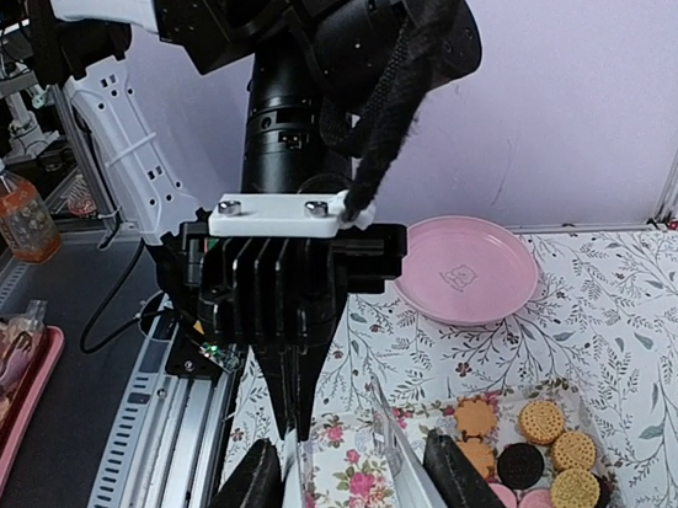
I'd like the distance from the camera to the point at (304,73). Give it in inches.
approximately 7.4 inches
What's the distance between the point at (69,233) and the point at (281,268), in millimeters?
approximately 790 millimeters
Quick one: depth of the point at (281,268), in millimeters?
approximately 93 millimeters
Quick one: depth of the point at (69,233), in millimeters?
approximately 697 millimeters
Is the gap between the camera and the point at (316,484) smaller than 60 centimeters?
yep
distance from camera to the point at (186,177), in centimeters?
approximately 65.1 centimeters
